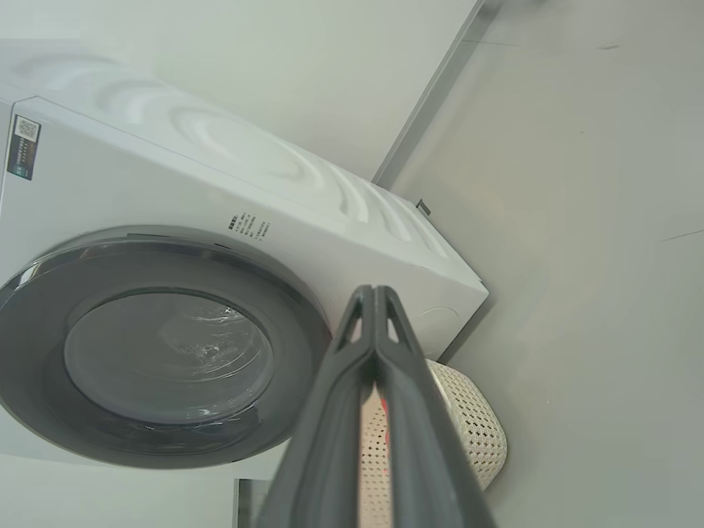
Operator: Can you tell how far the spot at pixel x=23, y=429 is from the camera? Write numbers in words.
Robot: Five hundred twenty millimetres.
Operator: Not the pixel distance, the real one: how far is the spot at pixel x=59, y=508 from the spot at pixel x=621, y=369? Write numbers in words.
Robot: One thousand three hundred twenty-seven millimetres.
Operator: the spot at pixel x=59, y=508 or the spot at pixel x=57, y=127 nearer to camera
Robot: The spot at pixel x=57, y=127.
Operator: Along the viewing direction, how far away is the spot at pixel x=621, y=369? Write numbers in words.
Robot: Four hundred millimetres.
